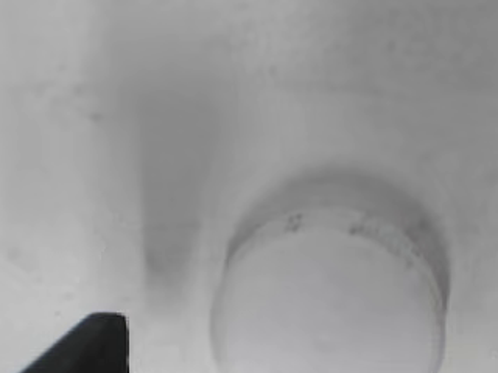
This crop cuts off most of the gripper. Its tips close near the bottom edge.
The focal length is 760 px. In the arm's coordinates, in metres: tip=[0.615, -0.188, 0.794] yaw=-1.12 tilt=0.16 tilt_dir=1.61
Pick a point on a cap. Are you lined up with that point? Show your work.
Cap: pixel (329, 317)
Spot straight below the gripper: (330, 342)
Gap right in the image ≈ -0.001 m
Gap up in the image ≈ 0.005 m
Image right, in the arm's axes = (cos(yaw), sin(yaw)) = (cos(-1.12), sin(-1.12)) = (0.436, -0.900)
Image up, in the arm's axes = (-sin(yaw), cos(yaw)) = (0.900, 0.436)
Move = gap right × image right + gap up × image up = -0.001 × (0.436, -0.900) + 0.005 × (0.900, 0.436) = (0.004, 0.003) m
Target = tip + move = (0.615, -0.188) + (0.004, 0.003) = (0.619, -0.185) m
Length of the move = √(0.004² + 0.003²) = 0.005 m
Lined up (within 0.02 m)? 0.005 < 0.02, so yes
